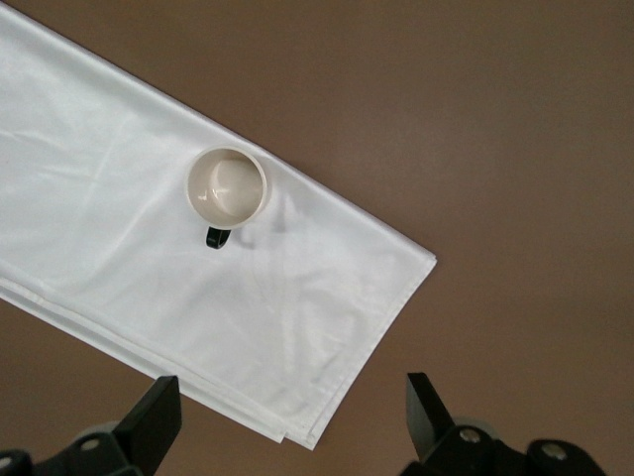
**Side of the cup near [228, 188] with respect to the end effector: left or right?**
left

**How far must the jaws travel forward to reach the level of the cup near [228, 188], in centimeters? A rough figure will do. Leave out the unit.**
36

